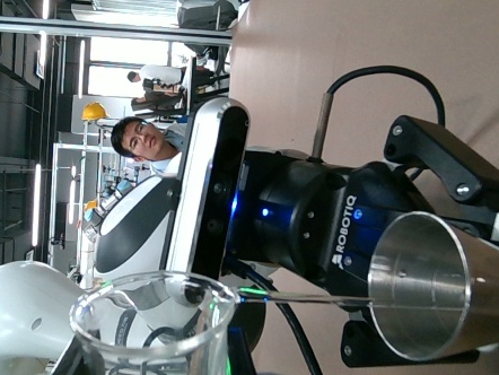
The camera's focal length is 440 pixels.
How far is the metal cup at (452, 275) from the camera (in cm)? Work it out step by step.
Real span ≈ 4.3 cm
Edges: (439, 218), (471, 349)
Apparent span = √((471 − 439)² + (349 − 218)²) = 135 px
Depth = focal length × real span / apparent span = 440 × 4.3 / 135 = 14.0 cm
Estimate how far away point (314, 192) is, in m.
0.27
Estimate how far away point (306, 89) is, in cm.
71.2
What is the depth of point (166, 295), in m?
0.16
